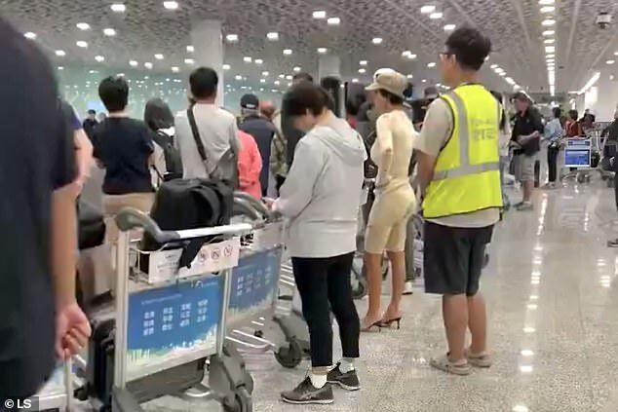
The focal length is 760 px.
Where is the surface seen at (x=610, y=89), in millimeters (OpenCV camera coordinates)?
(10813, -4192, 27172)

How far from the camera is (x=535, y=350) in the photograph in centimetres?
405

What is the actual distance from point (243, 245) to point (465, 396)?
3.95ft

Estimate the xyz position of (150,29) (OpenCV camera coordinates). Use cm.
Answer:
(-313, -348, 1497)

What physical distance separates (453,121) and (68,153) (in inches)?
95.9

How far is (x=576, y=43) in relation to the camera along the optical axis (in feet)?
59.3

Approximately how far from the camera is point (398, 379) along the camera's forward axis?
3617 mm

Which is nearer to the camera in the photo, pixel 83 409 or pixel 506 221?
pixel 83 409

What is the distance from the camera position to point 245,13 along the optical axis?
1277cm

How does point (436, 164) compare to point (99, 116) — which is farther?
point (99, 116)

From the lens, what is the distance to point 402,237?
14.7 feet

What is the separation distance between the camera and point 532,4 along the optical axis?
470 inches

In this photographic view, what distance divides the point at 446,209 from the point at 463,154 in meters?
0.26

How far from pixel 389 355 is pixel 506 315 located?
1159mm

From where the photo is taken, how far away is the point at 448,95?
3.45 metres

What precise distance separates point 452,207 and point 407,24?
11387 millimetres

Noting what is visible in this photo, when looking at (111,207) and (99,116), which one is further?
(99,116)

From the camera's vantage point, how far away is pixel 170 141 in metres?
4.95

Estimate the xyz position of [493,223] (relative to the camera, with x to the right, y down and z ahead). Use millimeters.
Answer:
(869, 83, 3568)

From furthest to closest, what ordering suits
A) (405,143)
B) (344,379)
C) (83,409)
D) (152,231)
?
(405,143) > (344,379) > (83,409) > (152,231)

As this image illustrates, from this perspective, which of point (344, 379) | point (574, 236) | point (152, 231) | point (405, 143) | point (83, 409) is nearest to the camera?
point (152, 231)

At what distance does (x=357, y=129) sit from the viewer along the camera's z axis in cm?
605

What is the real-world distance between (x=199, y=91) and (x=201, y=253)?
150 cm
